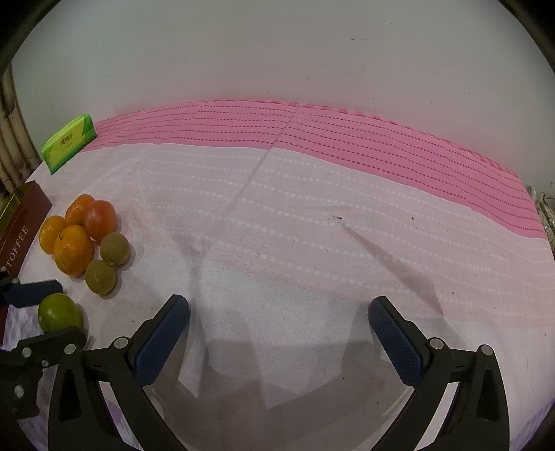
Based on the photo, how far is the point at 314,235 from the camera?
0.465ft

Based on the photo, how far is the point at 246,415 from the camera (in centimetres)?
7.8

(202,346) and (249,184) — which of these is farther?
(249,184)

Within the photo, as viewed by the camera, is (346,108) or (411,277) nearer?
(411,277)

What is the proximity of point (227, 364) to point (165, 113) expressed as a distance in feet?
1.26

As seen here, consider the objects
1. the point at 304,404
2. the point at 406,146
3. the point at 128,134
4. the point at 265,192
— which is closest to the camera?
the point at 304,404

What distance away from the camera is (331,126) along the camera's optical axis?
0.24 metres

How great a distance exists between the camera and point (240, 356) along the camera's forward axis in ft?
0.32

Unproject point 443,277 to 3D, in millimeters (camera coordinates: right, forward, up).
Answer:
(122, 122, -31)

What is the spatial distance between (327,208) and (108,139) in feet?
1.28

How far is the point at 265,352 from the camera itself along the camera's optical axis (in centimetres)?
9.9

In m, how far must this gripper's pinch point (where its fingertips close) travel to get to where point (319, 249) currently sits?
0.04

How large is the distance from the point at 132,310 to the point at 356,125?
12.05 inches

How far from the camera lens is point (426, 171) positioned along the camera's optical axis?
0.643 feet

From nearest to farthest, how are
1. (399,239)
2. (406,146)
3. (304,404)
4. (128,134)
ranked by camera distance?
(304,404) → (399,239) → (406,146) → (128,134)

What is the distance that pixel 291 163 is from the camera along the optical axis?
187mm

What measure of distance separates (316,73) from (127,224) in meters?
0.31

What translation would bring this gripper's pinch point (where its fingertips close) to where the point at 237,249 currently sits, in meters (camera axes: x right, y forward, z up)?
(-0.027, 0.004, 0.028)

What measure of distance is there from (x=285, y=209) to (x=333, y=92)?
0.23 m

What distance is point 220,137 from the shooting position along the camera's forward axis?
226 millimetres

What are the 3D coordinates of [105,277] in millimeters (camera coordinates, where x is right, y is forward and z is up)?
(-112, 103, -27)

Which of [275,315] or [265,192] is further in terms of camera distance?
[265,192]

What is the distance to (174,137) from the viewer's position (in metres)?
0.23

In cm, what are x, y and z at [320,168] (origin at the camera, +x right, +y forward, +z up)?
(3.8, 18.5, 6.0)

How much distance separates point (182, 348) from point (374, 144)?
0.27 meters

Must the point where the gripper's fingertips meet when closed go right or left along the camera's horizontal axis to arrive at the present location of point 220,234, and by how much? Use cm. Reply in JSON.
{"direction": "left", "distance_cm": 4.0}

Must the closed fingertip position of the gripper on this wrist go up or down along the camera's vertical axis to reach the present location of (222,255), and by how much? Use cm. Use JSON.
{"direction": "up", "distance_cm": 2.4}
